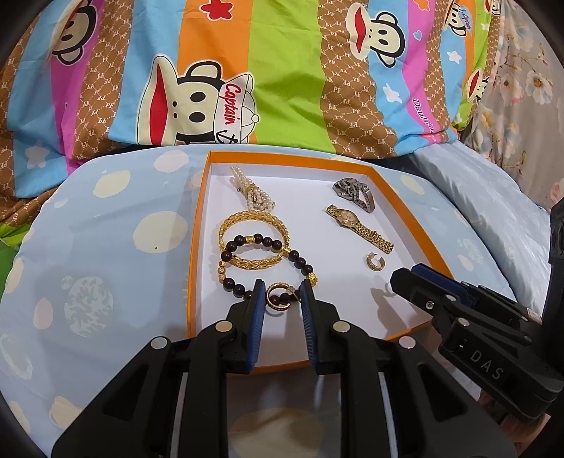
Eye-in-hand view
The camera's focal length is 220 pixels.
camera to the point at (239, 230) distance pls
Roughly 18.3 cm
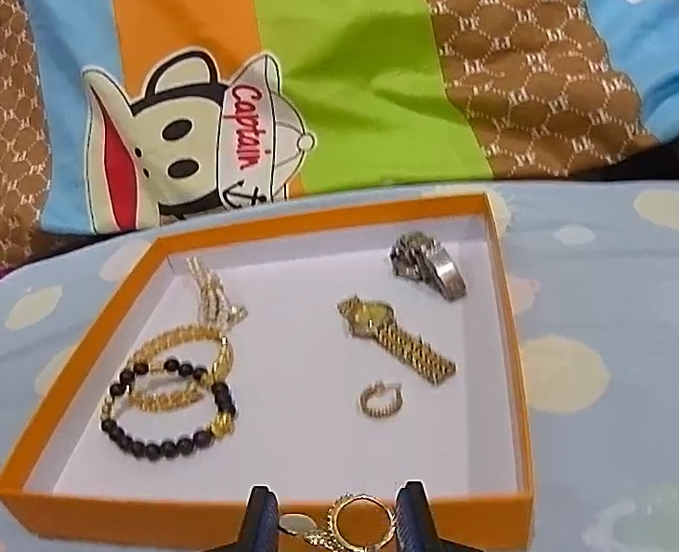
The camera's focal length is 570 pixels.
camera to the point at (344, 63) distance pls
Roughly 47.9 cm
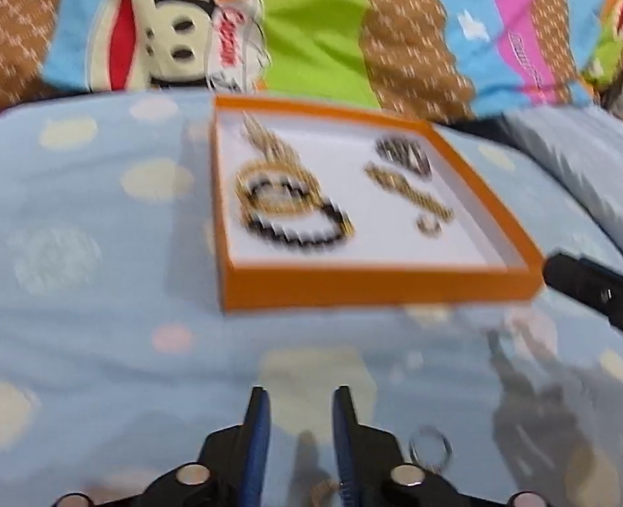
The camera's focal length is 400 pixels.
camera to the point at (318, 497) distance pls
Roughly 13.6 cm
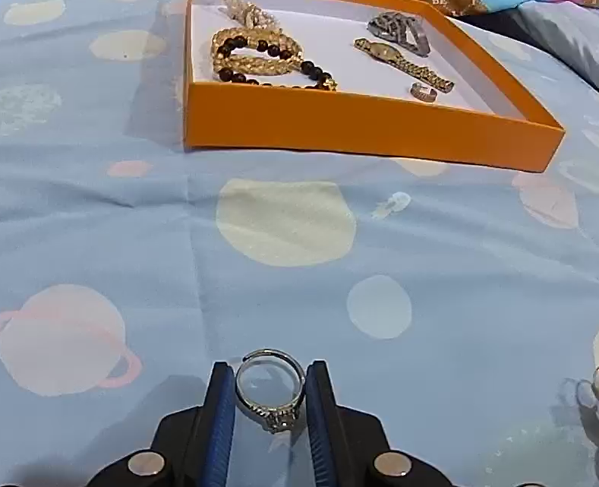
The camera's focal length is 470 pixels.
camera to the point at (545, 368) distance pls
Roughly 15.7 cm
